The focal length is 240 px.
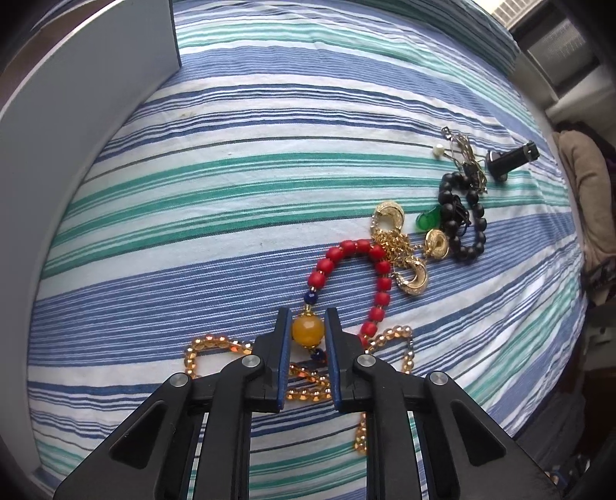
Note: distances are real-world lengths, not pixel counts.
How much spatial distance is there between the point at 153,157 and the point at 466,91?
38.9cm

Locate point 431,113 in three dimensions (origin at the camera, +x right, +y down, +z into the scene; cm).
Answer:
(13.2, -14.7, 19.1)

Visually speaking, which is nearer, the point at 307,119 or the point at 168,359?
the point at 168,359

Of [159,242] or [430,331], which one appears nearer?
[159,242]

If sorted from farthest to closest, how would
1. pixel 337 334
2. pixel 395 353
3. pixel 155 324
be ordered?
pixel 395 353 → pixel 155 324 → pixel 337 334

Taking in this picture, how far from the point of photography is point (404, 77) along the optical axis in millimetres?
194

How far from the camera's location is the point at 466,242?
0.171 meters

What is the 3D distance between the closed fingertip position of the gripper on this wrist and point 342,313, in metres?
0.024

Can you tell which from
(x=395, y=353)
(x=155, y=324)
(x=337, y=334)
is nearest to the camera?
(x=337, y=334)

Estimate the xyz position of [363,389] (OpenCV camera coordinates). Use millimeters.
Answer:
(18, 43, 66)

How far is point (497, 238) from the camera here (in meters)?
0.185

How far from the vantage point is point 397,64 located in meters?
0.197

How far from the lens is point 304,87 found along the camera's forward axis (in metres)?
0.161

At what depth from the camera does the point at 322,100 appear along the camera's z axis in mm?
162

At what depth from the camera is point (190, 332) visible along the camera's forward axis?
11.9cm

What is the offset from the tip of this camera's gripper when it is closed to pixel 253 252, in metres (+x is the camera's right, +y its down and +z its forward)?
(-0.029, -0.036, 0.004)

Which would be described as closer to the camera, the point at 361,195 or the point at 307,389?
the point at 307,389

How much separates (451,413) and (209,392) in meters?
0.074

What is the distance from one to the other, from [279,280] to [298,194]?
0.054 m

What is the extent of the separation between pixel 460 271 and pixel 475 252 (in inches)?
0.89

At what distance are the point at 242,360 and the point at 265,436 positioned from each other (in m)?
0.090

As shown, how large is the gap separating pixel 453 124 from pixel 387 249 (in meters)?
0.187

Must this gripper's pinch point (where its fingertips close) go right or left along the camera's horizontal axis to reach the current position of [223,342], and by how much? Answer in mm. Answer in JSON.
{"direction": "left", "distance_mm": 45}

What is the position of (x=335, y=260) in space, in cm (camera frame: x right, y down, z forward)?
(1.7, 0.4, 13.8)

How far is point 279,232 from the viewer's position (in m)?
0.139

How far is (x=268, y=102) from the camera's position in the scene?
15.1 cm

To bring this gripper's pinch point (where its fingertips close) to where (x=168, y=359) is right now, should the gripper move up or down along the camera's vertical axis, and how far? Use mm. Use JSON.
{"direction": "down", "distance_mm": 27}
